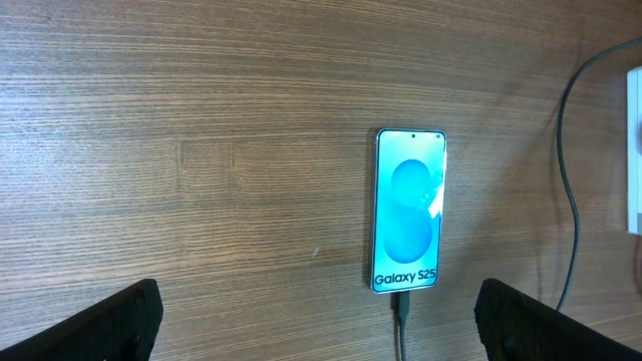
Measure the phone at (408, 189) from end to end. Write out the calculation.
Actual size ≈ 14.6 cm
Opposite edges: (405, 290), (411, 129)
Size in pixels = √((411 − 405)² + (290 − 129)²) = 161 px
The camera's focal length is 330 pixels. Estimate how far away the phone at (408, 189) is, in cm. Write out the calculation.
Distance from the camera = focal length × actual size ÷ size in pixels = 330 × 14.6 ÷ 161 = 29.9 cm
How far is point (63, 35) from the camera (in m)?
0.207
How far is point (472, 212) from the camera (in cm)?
32.8
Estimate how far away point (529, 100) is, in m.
0.339
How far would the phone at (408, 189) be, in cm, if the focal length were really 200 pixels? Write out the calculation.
Distance from the camera = focal length × actual size ÷ size in pixels = 200 × 14.6 ÷ 161 = 18.1 cm
